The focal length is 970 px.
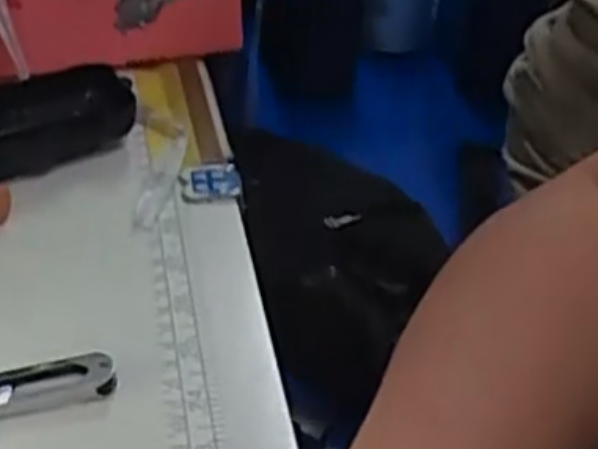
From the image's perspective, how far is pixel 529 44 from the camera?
644 millimetres

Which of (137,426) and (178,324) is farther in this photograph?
(178,324)

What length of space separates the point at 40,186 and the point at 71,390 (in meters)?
0.130

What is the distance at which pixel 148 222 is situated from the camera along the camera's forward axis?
17.13 inches

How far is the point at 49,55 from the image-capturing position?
0.530 metres

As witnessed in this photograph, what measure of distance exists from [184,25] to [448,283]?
235 millimetres

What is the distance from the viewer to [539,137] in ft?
2.075

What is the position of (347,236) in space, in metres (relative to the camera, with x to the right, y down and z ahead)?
(0.029, 0.007, 0.581)

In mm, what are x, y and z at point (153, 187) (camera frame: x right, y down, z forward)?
(-69, -18, 455)

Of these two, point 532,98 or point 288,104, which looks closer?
point 532,98

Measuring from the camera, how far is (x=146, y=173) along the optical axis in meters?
0.463

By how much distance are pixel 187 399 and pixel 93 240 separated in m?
0.101

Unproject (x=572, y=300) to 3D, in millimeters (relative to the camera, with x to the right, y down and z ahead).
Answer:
(97, 27, 357)

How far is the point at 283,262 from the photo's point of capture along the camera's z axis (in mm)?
572

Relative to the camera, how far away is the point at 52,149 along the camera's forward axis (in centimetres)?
46.7

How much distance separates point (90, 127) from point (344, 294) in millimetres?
188

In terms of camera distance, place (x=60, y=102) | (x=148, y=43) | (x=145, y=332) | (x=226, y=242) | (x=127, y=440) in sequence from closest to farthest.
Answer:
(x=127, y=440), (x=145, y=332), (x=226, y=242), (x=60, y=102), (x=148, y=43)

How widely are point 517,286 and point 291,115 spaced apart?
656 mm

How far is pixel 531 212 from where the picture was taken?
380 mm

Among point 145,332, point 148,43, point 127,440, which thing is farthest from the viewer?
point 148,43

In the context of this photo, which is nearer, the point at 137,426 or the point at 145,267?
the point at 137,426

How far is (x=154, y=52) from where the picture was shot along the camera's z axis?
1.792 feet

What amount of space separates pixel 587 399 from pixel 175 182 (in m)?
0.214
